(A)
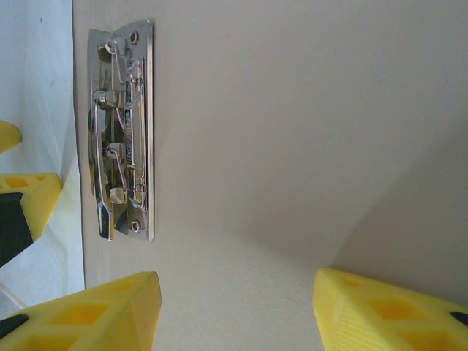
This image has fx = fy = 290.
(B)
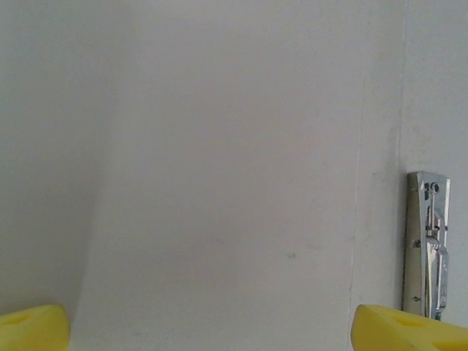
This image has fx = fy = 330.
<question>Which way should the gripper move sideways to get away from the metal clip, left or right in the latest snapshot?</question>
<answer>Left</answer>
